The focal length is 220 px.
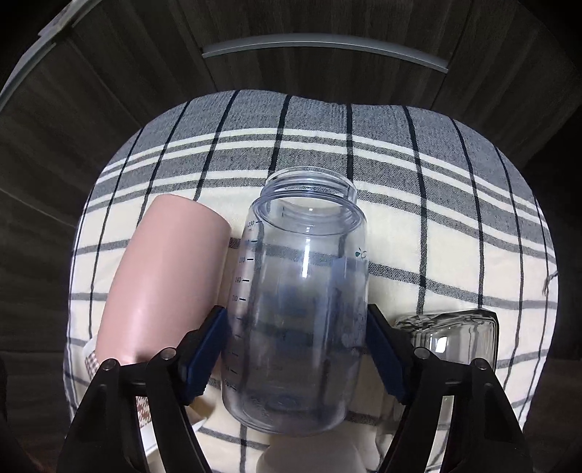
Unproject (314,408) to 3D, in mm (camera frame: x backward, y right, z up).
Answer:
(-78, 9, -68)

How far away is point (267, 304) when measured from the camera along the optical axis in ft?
0.29

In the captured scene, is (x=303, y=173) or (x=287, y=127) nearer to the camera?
(x=303, y=173)

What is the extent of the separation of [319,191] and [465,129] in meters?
0.21

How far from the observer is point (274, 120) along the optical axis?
183 millimetres

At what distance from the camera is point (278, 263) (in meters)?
0.09

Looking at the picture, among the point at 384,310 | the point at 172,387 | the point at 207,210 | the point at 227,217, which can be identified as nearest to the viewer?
the point at 172,387

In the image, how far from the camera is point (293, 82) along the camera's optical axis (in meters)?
0.45

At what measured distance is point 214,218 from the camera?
0.11 m

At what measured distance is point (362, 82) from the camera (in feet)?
1.35

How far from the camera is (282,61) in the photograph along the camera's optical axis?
387 mm

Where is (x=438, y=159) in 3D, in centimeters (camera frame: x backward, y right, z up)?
(-15.9, 13.0, 8.2)

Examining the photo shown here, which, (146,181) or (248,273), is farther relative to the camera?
(146,181)

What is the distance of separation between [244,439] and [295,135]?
0.827 feet

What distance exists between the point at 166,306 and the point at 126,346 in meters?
0.04

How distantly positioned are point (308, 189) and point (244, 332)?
72 mm

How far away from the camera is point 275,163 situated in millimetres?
171

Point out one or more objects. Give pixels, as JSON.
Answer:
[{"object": "clear measuring cup", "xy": [302, 290]}]
